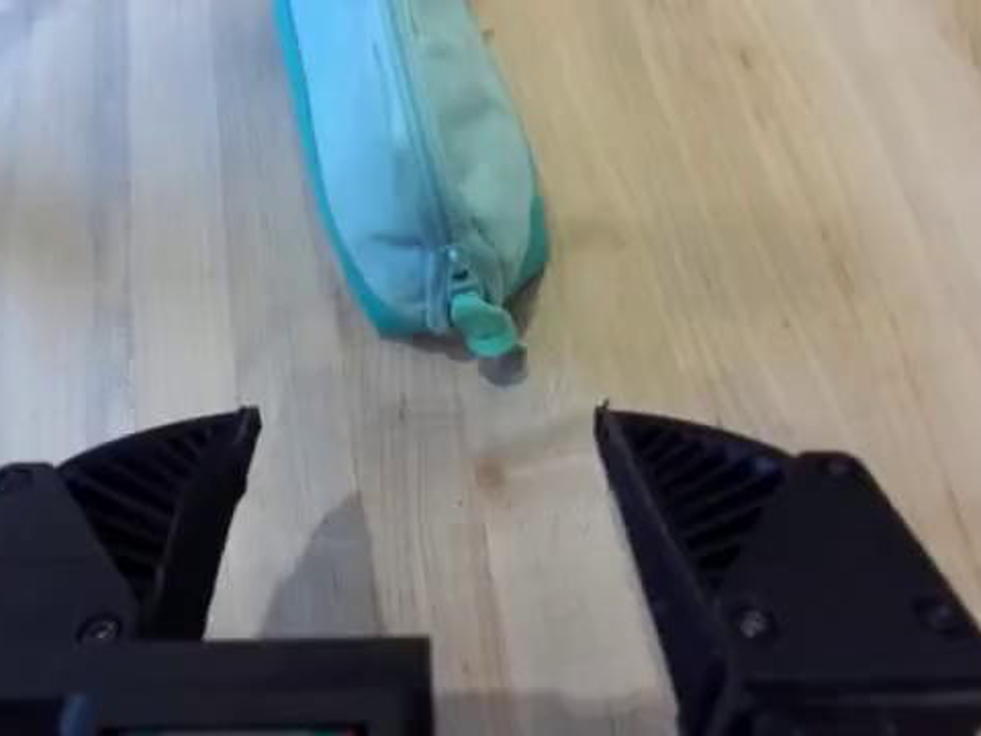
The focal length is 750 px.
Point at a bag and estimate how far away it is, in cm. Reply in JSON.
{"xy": [409, 125], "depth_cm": 22.6}
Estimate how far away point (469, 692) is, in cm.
25.7
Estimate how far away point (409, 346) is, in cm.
30.3
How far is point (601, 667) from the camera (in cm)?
25.2
